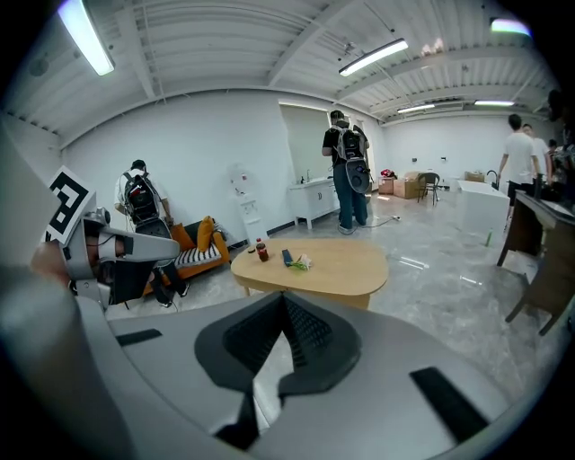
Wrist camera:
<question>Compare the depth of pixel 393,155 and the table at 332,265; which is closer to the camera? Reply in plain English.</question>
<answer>Of pixel 393,155 and the table at 332,265, the lower depth value goes to the table at 332,265.</answer>
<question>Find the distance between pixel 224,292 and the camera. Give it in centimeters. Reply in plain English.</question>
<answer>The camera is separated from pixel 224,292 by 125.7 centimeters.</answer>
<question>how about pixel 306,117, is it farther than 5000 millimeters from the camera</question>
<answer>no</answer>
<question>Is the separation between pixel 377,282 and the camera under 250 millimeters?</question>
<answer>no</answer>
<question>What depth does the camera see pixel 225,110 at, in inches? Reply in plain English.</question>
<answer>From the viewpoint of this photo, pixel 225,110 is 67.2 inches away.</answer>
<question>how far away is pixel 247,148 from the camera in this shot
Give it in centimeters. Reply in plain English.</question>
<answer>From where the picture was taken, pixel 247,148 is about 203.4 centimeters away.</answer>
